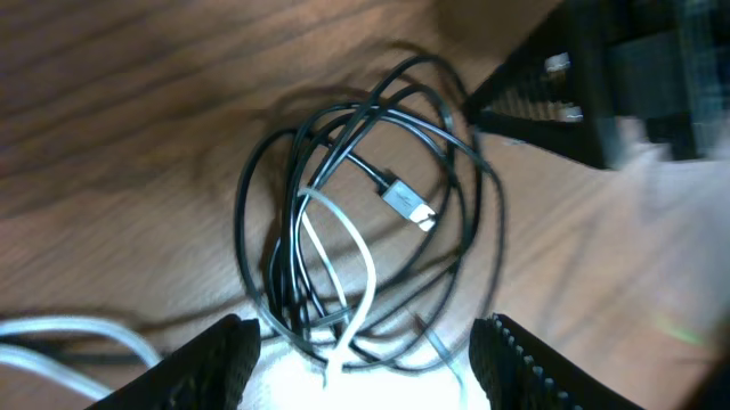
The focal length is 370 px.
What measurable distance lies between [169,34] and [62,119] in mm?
59

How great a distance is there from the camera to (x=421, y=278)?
218 millimetres

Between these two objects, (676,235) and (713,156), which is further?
(676,235)

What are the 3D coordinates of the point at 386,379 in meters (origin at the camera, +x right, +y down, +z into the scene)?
(0.011, 0.101, 0.213)

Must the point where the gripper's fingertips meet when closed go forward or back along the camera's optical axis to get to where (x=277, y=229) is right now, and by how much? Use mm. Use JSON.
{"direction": "forward", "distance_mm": 94}

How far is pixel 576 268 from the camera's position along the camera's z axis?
259mm

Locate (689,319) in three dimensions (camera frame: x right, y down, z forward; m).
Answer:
(0.268, 0.095, 0.305)

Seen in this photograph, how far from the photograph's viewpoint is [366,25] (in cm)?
20.0

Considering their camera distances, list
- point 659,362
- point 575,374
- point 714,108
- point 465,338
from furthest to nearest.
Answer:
1. point 659,362
2. point 465,338
3. point 714,108
4. point 575,374

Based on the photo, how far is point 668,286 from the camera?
0.965 feet

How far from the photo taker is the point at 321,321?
19.1 cm

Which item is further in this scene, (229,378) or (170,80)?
(170,80)

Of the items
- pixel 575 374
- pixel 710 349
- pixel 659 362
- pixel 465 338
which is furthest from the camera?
pixel 710 349

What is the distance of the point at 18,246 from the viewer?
153 millimetres

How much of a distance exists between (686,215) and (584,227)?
11.2cm

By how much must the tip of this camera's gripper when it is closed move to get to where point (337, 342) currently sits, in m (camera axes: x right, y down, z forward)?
(-0.016, 0.040, 0.105)

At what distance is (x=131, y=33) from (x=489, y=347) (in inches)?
7.50

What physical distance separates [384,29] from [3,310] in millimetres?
220

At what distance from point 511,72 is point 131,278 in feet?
0.646

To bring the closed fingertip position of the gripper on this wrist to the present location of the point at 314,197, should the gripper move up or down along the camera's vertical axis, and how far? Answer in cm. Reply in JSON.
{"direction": "up", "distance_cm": 3.8}

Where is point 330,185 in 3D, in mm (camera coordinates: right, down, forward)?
(-20, -11, 197)

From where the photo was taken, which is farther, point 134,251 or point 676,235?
point 676,235

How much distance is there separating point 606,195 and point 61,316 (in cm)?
32.9

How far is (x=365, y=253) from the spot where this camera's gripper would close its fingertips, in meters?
0.107

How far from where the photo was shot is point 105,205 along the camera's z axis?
16.3 cm

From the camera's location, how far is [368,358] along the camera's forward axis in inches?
8.17

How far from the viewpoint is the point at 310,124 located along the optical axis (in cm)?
19.0
